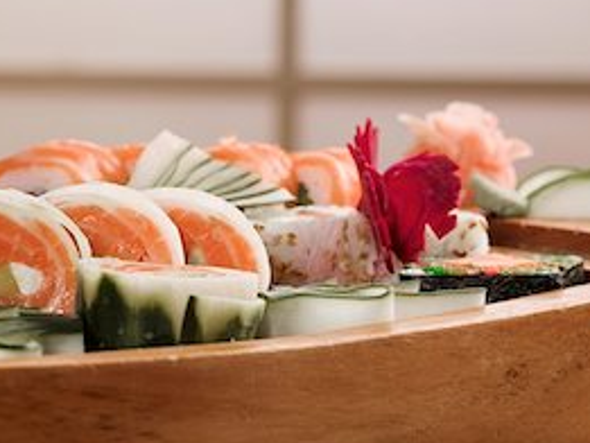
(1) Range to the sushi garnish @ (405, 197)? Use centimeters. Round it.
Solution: 77 cm.
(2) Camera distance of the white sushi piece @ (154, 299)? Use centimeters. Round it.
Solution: 65 cm.
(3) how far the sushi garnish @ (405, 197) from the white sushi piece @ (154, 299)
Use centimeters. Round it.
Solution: 15 cm.
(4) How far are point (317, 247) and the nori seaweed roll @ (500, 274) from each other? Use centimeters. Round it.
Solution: 6 cm.
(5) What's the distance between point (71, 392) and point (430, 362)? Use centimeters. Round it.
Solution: 10 cm.
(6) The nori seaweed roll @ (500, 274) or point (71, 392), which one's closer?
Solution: Point (71, 392).
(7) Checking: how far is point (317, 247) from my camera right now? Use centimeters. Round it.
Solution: 77 cm.
